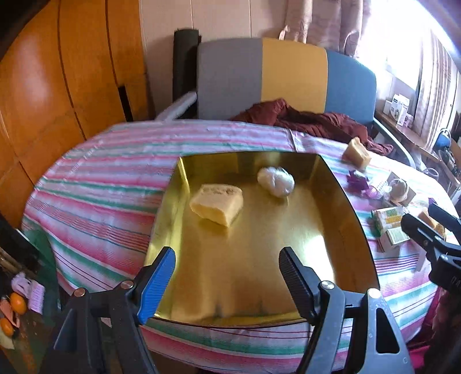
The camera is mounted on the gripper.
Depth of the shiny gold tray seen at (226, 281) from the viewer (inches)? 8.4 inches
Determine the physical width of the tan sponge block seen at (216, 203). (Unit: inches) 2.9 inches
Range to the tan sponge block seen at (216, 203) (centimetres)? 25.5 centimetres
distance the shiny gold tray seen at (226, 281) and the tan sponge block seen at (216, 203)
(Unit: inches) 4.3 inches
